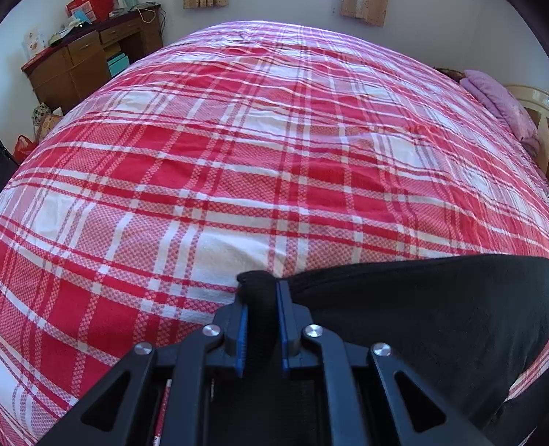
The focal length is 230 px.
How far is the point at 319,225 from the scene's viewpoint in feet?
0.490

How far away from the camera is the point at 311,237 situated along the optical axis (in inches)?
5.70

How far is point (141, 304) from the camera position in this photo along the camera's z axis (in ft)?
0.337

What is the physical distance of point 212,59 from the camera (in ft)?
0.959

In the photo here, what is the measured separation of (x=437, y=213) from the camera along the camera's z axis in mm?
175

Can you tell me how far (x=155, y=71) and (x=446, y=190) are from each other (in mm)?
426

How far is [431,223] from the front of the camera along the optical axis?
0.168 m

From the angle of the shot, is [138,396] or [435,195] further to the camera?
[435,195]

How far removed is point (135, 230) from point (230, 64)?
0.307m

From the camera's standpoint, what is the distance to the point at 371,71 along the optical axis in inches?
15.53

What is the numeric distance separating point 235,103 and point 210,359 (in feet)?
0.804

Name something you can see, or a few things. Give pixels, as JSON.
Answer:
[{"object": "brown desk", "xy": [87, 65]}]

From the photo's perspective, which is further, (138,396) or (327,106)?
(327,106)

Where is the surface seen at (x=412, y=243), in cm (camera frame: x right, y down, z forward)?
(11.1, 1.5, 15.4)

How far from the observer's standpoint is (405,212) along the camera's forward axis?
0.170 metres

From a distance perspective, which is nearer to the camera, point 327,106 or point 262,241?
point 262,241

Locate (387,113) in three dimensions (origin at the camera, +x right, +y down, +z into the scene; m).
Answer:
(0.168, -0.163, 0.271)

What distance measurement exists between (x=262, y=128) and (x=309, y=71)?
22.0 centimetres
